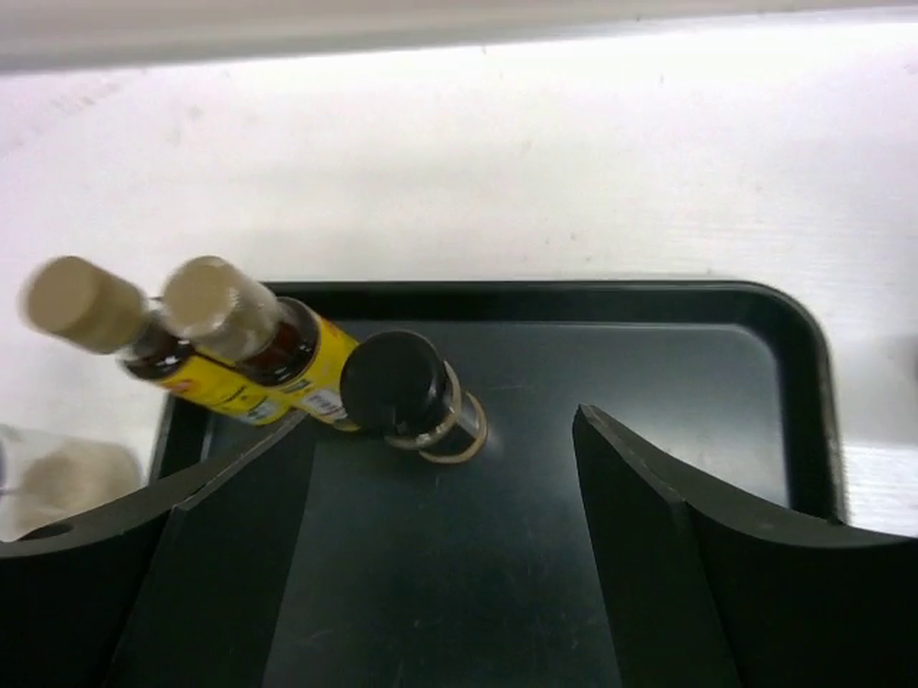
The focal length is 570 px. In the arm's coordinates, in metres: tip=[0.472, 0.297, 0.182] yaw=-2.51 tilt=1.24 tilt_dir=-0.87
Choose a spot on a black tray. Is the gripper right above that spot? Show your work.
Black tray: at (438, 574)
Spot straight below the gripper: (512, 488)
Offset right in the image: about -0.039 m
Offset up in the image: about -0.041 m
Image right, in the arm's axes = (cos(yaw), sin(yaw)) = (cos(-2.51), sin(-2.51)) = (-0.807, -0.590)
Image up, in the arm's axes = (-sin(yaw), cos(yaw)) = (0.590, -0.807)
Move = offset right * image right + offset up * image up = -0.039 * (-0.807, -0.590) + (-0.041) * (0.590, -0.807) = (0.007, 0.056) m
Target = tip + move = (0.472, 0.297) + (0.007, 0.056) = (0.479, 0.353) m
Length of the move = sqrt(0.007^2 + 0.056^2) = 0.056 m
Lined up (within 0.02 m)? 0.056 >= 0.02, so no
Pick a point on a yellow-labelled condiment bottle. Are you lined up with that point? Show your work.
Yellow-labelled condiment bottle: at (75, 301)
Spot straight below the gripper: (512, 488)
Offset right in the image: about -0.125 m
Offset up in the image: about 0.047 m
Image right, in the arm's axes = (cos(yaw), sin(yaw)) = (cos(-2.51), sin(-2.51)) = (-0.807, -0.590)
Image up, in the arm's axes = (-sin(yaw), cos(yaw)) = (0.590, -0.807)
Move = offset right * image right + offset up * image up = -0.125 * (-0.807, -0.590) + 0.047 * (0.590, -0.807) = (0.129, 0.036) m
Target = tip + move = (0.472, 0.297) + (0.129, 0.036) = (0.601, 0.333) m
Length of the move = sqrt(0.129^2 + 0.036^2) = 0.134 m
Lined up (within 0.02 m)? 0.134 >= 0.02, so no
